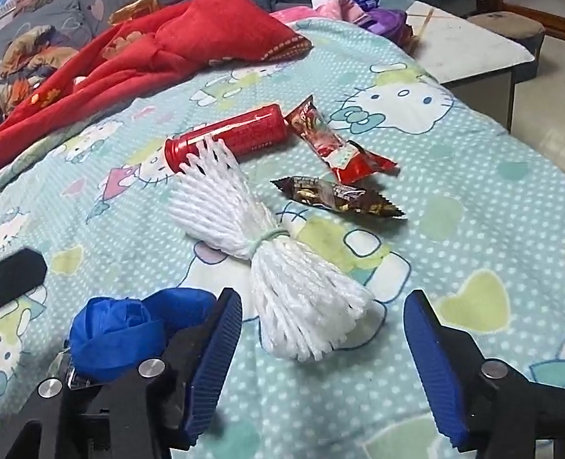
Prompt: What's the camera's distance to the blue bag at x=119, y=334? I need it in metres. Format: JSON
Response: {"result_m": 0.151}

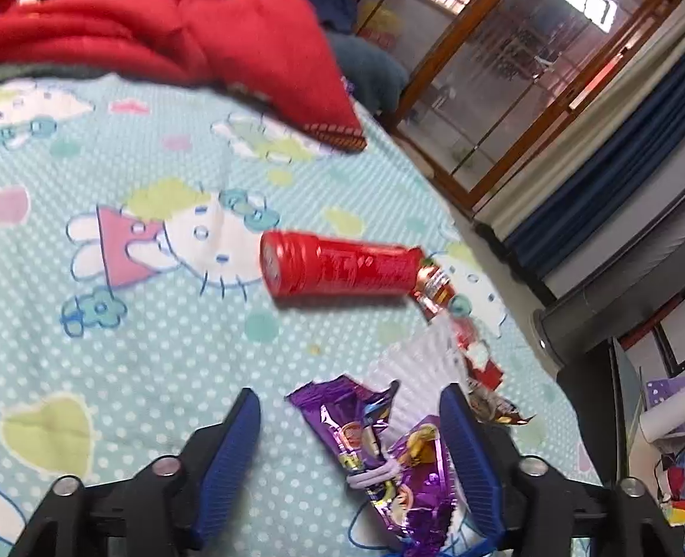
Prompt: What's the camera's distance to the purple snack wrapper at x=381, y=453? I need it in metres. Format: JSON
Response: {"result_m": 0.119}

